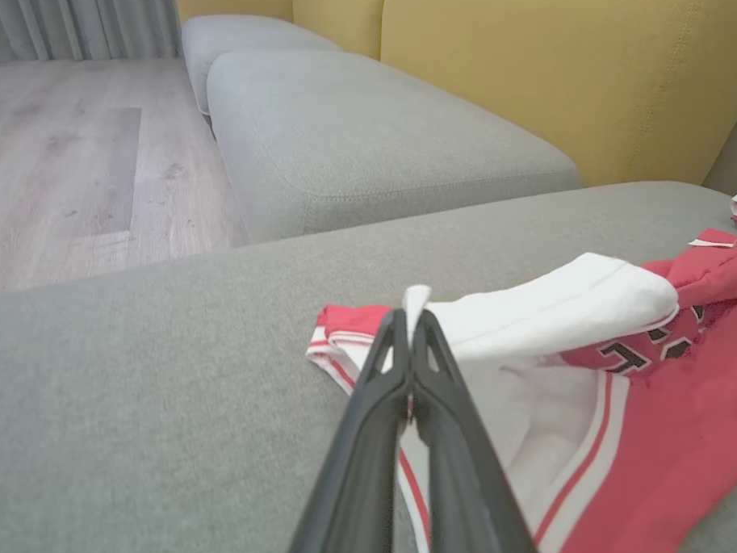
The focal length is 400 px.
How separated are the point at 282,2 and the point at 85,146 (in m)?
1.421

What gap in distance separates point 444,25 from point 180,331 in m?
1.146

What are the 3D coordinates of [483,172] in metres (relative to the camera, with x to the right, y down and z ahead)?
(0.179, -0.163, 0.606)

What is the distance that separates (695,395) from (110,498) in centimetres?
29.5

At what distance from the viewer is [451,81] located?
3.551ft

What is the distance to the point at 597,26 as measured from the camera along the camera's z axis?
664 millimetres

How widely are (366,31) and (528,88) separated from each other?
90.2 centimetres

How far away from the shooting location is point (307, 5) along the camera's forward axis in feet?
6.730

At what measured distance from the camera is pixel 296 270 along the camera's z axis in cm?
31.3

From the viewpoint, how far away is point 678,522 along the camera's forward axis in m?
0.144

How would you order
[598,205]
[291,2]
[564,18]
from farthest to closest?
[291,2], [564,18], [598,205]

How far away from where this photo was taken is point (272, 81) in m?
0.923

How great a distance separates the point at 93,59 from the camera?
9.285 feet

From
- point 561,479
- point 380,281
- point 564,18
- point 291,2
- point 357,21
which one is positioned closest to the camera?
point 561,479

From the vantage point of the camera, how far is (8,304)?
284 millimetres

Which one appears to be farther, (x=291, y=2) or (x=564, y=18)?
(x=291, y=2)

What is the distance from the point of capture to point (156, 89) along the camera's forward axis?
223.5 centimetres

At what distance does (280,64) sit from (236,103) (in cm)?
26.9

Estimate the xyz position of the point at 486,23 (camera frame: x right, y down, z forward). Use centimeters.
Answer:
(28.1, -60.6, 92.5)

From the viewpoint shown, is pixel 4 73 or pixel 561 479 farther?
pixel 4 73

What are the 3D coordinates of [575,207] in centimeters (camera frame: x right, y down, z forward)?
(24.0, -8.1, 43.6)

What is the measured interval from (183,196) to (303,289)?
111.1 centimetres

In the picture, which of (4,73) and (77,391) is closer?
(77,391)
